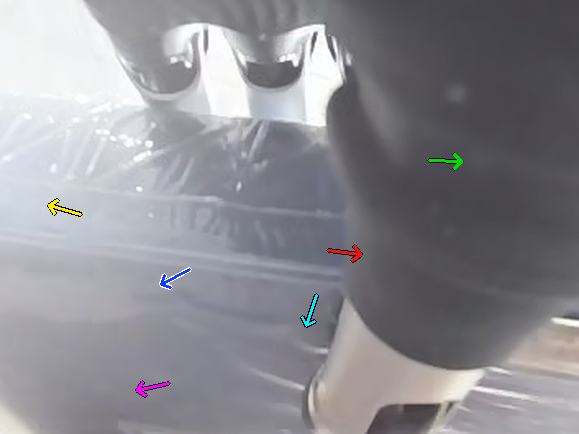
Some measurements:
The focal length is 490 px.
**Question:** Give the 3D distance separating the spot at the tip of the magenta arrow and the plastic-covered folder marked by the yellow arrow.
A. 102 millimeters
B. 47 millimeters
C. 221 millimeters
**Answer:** B. 47 millimeters

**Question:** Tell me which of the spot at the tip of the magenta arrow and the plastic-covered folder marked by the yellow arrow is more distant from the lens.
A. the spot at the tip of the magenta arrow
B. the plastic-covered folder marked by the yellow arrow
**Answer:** A. the spot at the tip of the magenta arrow

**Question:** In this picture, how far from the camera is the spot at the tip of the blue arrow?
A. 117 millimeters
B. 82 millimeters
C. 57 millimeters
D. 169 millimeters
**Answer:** B. 82 millimeters

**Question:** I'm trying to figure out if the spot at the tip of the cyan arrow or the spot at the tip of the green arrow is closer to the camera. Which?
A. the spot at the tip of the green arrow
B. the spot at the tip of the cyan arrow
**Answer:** A. the spot at the tip of the green arrow

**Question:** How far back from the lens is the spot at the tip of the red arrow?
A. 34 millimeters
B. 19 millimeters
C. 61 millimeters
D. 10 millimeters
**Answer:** C. 61 millimeters

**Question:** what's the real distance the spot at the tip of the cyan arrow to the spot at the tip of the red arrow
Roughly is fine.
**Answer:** 19 millimeters

